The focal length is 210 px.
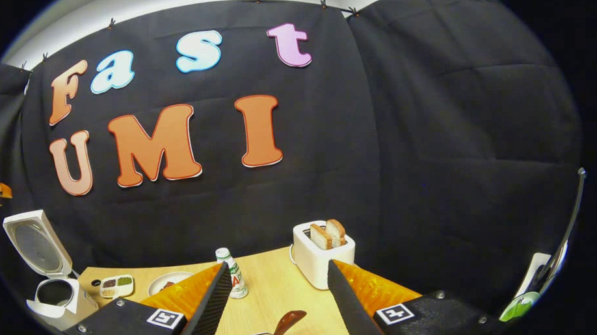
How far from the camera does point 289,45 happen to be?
2.597 feet

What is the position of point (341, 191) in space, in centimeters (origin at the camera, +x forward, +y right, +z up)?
(93.0, 19.8, -12.4)

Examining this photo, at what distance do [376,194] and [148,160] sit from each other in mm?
1042

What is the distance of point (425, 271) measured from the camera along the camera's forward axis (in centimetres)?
70.9

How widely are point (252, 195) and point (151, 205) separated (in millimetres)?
418

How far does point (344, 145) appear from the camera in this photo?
0.92 meters

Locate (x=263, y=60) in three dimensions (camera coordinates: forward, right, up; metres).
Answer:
(0.756, -0.134, 0.508)

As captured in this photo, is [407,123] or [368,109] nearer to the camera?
[407,123]

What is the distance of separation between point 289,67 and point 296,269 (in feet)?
2.91

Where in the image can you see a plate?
(166,284)

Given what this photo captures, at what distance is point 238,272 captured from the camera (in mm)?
483

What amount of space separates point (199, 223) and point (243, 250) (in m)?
0.23

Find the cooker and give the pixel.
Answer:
(53, 298)

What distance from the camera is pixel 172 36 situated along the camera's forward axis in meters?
0.60

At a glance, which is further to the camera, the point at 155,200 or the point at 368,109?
the point at 368,109

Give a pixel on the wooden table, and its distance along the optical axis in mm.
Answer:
[274, 298], 474 mm

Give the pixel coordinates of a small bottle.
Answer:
(235, 272)

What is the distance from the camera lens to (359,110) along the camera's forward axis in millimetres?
933

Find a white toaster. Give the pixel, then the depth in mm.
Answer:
(322,252), 468 mm

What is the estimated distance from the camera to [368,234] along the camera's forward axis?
1.01m

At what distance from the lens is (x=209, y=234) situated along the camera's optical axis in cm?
74.7

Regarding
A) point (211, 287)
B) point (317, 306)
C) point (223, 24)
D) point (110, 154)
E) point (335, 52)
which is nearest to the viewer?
point (211, 287)
